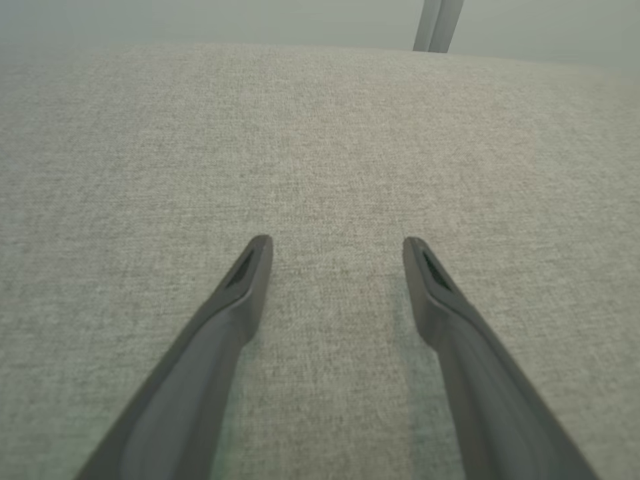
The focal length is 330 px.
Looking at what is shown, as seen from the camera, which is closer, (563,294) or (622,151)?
(563,294)

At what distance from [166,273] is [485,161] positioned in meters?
0.154

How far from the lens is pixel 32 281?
0.104 meters

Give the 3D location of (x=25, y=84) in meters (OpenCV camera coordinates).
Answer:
(-0.181, -0.095, 0.189)

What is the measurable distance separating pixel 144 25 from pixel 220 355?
625mm

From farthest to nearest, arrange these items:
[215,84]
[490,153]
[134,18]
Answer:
[134,18]
[215,84]
[490,153]

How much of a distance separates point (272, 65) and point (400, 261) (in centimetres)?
18.0

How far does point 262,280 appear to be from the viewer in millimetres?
90

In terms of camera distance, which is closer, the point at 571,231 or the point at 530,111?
the point at 571,231

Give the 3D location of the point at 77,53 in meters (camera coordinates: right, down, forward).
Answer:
(-0.174, -0.134, 0.223)

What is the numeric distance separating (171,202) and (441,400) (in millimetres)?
117

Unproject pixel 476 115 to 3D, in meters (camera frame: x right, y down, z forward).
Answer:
(0.096, -0.077, 0.195)

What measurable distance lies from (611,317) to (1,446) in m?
0.186

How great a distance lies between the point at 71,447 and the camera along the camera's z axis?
7.8 cm

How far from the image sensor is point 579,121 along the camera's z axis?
0.202m

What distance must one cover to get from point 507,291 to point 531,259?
2.1cm

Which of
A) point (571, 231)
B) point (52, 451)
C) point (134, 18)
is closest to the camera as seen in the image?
point (52, 451)

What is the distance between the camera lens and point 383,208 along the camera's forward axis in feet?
0.444

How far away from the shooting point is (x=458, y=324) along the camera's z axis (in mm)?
72

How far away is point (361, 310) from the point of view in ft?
0.348

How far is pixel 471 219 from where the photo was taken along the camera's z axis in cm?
13.4

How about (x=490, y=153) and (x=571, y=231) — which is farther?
(x=490, y=153)

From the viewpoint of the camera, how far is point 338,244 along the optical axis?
122 mm
